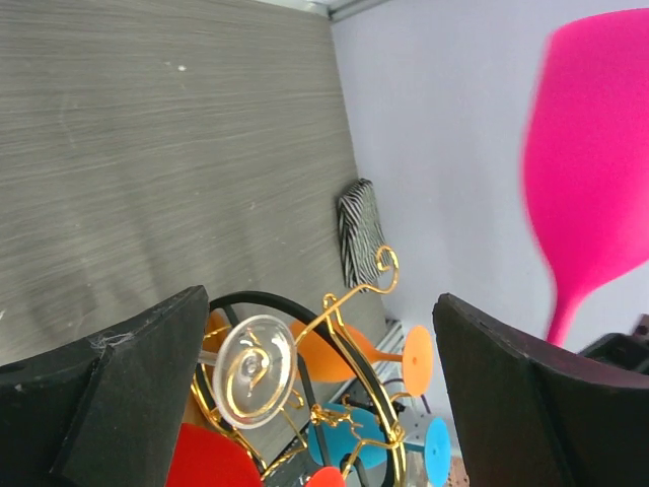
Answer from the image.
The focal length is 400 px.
- viewer distance to the spot at <18, 76> (mm): 369
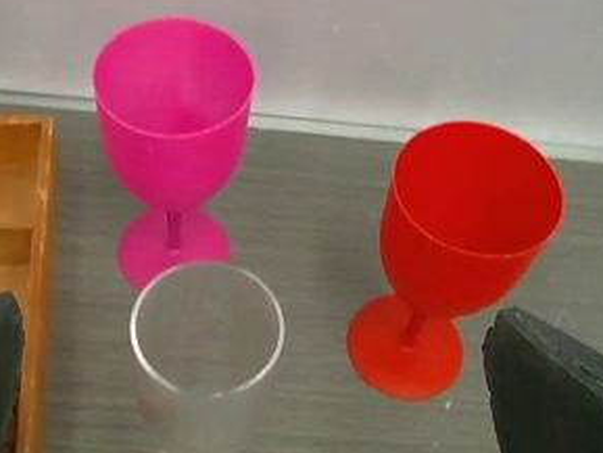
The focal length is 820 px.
- viewer distance to the spot at <307, 134> (mm): 622
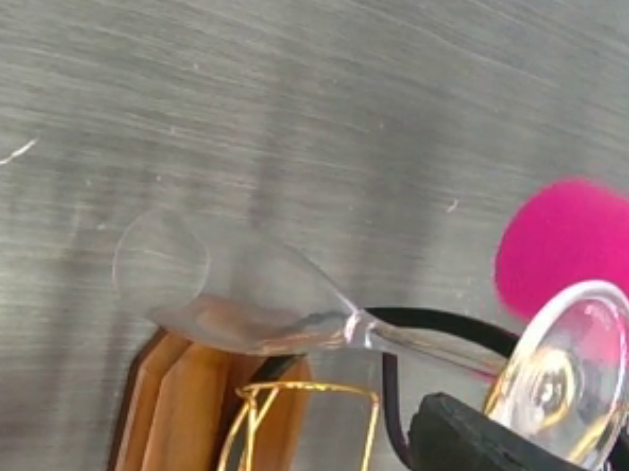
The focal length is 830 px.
- viewer distance to the spot at <513, 463> (mm): 107
